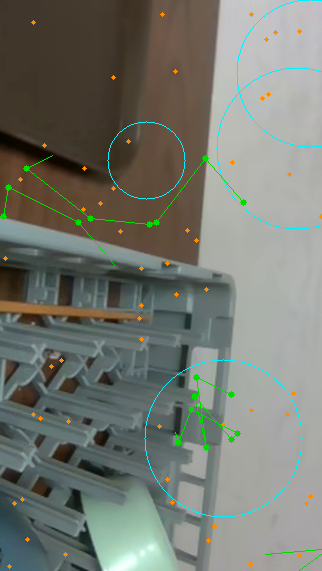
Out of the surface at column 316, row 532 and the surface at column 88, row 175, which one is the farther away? The surface at column 316, row 532
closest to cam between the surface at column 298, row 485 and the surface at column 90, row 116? The surface at column 90, row 116
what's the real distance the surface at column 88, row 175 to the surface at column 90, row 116 4.8 cm
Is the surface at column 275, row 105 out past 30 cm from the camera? Yes
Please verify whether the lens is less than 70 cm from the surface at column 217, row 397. Yes
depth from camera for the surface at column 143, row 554 32.0 cm
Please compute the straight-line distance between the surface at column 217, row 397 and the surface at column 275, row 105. 36.2 cm
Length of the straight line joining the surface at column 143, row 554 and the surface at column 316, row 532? 31.8 cm
